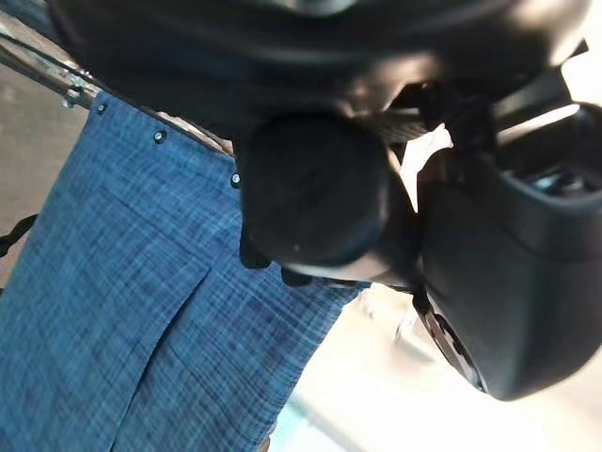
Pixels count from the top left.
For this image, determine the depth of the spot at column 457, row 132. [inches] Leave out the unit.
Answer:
2.6
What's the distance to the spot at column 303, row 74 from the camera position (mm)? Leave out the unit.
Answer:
45
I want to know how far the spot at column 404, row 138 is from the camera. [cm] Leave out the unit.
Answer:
9.8
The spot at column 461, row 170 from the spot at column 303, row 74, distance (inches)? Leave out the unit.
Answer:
1.6
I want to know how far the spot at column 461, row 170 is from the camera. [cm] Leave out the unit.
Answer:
6.2
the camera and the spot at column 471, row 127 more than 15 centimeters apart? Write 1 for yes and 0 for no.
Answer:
0
